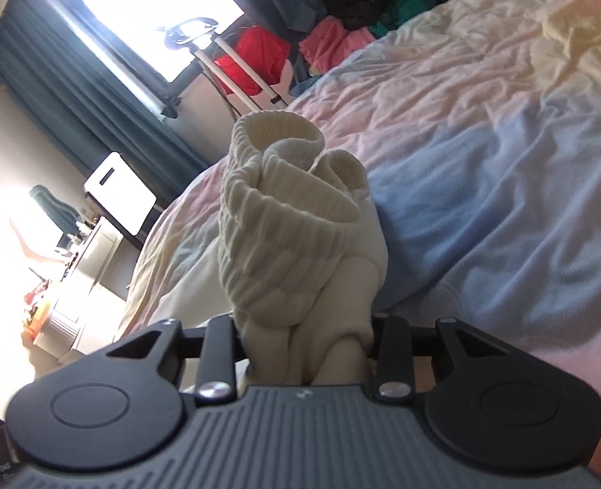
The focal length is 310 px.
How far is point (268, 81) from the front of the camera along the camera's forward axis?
123.6 cm

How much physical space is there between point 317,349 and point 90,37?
218.4 centimetres

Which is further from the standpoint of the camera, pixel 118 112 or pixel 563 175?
pixel 118 112

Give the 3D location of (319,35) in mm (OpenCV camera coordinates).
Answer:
(83, -936, 1161)

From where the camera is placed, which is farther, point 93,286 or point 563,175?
point 93,286

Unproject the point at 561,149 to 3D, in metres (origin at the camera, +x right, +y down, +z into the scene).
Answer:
(0.206, -0.072, 0.169)

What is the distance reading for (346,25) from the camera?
3.616 ft

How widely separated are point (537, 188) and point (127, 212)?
1.51 metres

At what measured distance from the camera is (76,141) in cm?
160.2

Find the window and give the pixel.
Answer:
[147,16]

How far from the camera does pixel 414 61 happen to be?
1.370 ft

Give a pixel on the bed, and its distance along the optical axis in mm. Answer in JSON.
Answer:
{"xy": [486, 145], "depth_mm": 236}

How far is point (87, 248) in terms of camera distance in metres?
1.24

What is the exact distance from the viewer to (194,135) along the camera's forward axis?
1749 mm

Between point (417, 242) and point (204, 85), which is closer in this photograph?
point (417, 242)

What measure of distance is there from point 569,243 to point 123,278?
189.6cm

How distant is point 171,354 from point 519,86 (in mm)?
384

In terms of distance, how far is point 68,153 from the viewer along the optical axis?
165.4 centimetres

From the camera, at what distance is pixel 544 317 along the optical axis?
13.0 centimetres
